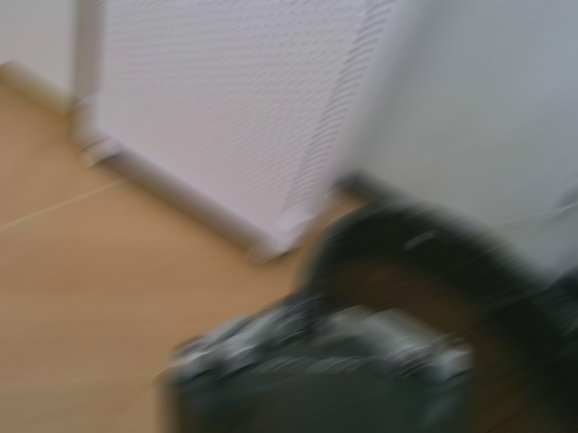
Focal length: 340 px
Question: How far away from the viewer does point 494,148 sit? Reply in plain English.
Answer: About 79.5 cm from the camera.

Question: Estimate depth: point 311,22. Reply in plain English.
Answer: It's roughly 44.7 cm from the lens.

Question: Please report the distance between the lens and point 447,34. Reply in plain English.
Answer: Depth: 74.1 cm.

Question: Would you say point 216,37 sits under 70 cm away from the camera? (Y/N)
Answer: Y

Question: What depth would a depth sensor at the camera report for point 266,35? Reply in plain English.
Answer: That's 48.2 cm.

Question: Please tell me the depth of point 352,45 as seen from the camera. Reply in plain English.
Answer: It's about 43.8 cm away.

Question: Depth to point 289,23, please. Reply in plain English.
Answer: Close to 46.1 cm.

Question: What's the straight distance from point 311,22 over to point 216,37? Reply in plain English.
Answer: It's about 16.1 cm.

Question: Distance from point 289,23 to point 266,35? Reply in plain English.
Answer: Approximately 4.0 cm.

